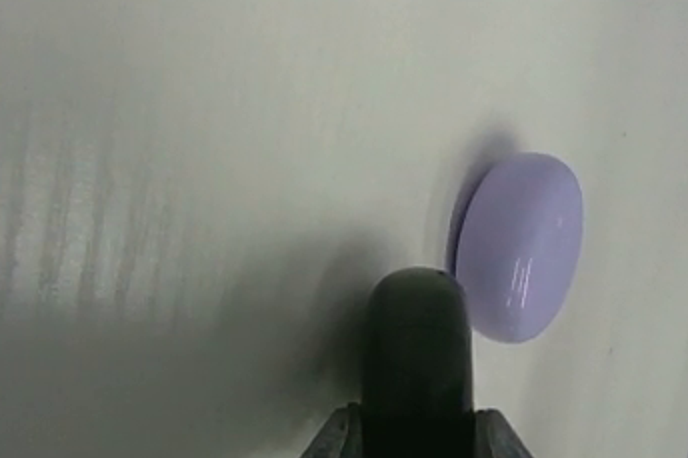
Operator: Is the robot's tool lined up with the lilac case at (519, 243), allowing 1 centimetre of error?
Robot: no
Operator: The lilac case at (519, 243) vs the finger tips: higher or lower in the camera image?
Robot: higher
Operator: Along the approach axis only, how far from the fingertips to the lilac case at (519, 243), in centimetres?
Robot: 5.0 centimetres
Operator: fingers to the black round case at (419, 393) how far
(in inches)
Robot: 0.6 inches
